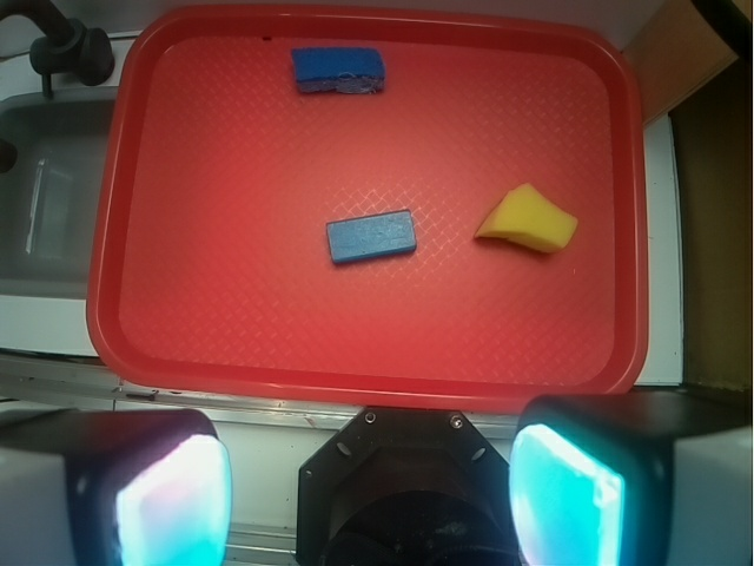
1. If you walked around to the far side and faced the camera, would the yellow sponge be on your right or left relative to the blue block at (381, 235)?
1: right 2: left
2
2. Is less or more of the yellow sponge found on the photo's right half than on its left half?
1: less 2: more
2
